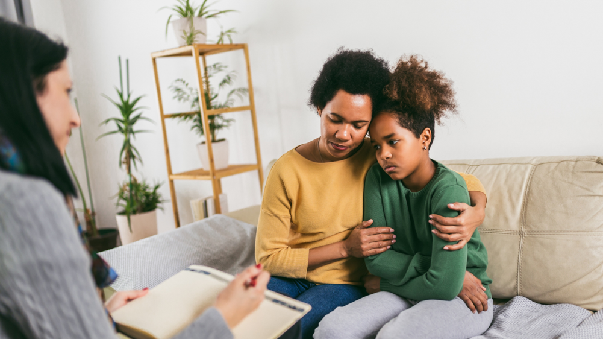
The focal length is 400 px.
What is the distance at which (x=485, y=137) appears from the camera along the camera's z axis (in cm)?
159

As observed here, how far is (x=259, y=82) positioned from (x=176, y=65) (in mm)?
725

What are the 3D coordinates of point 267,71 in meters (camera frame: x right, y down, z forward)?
(-0.20, -0.56, 2.31)

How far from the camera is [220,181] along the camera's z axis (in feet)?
8.76

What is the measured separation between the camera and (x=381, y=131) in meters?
1.07

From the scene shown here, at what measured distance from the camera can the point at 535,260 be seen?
1157 millimetres

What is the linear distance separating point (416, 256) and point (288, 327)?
48cm

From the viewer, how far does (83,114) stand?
11.0ft

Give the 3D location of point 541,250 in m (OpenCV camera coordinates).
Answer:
(0.69, 0.23, 1.15)

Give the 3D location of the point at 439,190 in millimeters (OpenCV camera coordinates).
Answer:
(350, 53, 1021)

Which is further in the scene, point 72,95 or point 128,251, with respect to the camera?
point 72,95

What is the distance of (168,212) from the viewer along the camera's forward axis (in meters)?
3.09

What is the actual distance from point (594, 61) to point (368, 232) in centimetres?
96

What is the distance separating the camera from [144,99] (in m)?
2.96

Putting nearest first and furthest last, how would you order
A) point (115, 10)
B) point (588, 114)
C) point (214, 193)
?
point (588, 114) → point (214, 193) → point (115, 10)

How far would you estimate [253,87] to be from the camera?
7.91 feet

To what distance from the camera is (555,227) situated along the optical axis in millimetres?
1140

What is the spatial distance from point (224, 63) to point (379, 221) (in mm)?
1716

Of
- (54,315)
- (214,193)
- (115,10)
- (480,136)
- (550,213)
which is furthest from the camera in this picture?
(115,10)

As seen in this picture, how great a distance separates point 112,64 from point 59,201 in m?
2.94

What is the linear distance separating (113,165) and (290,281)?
259 cm

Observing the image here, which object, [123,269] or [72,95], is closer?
[123,269]

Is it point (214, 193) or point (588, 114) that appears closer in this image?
point (588, 114)
